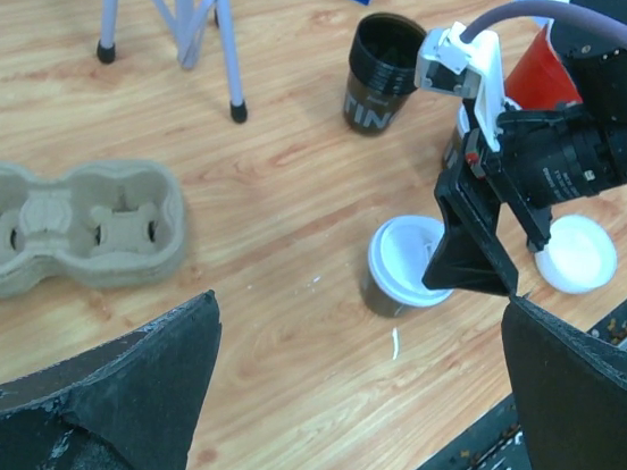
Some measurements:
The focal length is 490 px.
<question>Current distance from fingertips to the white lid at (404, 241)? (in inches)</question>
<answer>approx 12.1in</answer>
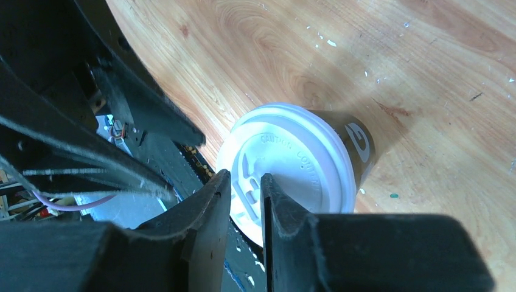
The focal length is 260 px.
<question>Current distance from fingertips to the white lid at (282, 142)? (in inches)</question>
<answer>approx 1.2in</answer>
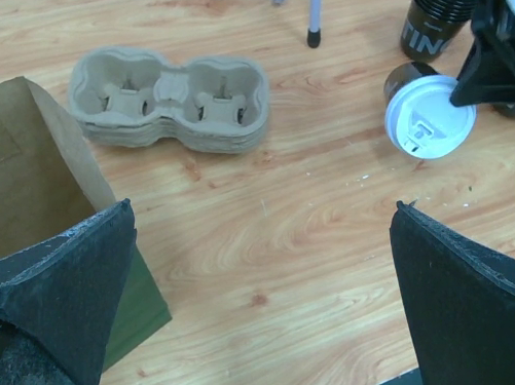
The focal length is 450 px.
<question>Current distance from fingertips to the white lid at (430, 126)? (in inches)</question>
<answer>approx 13.6in</answer>
